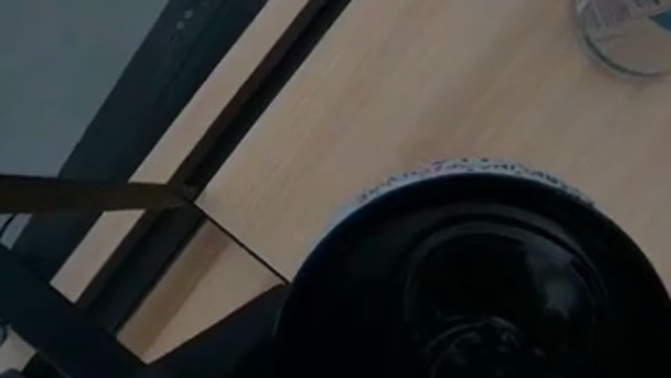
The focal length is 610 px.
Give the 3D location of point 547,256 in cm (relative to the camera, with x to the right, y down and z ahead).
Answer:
(2.9, 0.9, 8.0)

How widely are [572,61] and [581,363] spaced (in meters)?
0.176

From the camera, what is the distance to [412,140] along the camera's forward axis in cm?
23.8

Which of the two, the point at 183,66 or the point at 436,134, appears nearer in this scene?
the point at 436,134

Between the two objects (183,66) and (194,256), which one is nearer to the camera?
(194,256)

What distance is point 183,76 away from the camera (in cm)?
69.3

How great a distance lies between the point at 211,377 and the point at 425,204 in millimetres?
34

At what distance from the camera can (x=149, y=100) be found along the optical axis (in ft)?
2.307

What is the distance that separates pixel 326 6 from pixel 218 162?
8.0 cm

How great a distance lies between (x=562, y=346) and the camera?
0.080 m

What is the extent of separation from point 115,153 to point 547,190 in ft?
2.243

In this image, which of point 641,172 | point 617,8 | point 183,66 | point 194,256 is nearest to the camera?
point 617,8

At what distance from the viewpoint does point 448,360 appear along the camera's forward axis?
0.082 metres

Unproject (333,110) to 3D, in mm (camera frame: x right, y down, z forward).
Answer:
(0, -31, 244)

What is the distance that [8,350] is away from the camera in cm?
30.3

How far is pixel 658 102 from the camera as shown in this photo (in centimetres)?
22.2

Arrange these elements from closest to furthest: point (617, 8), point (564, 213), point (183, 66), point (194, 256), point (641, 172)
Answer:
point (564, 213) → point (617, 8) → point (641, 172) → point (194, 256) → point (183, 66)

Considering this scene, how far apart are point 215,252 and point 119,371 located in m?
0.185

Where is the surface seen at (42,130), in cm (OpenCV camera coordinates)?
(-55.8, -11.0, 126.6)

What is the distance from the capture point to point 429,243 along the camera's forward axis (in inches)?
3.23

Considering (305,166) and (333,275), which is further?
(305,166)

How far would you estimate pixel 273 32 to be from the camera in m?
0.275

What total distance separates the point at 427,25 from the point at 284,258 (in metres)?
0.108
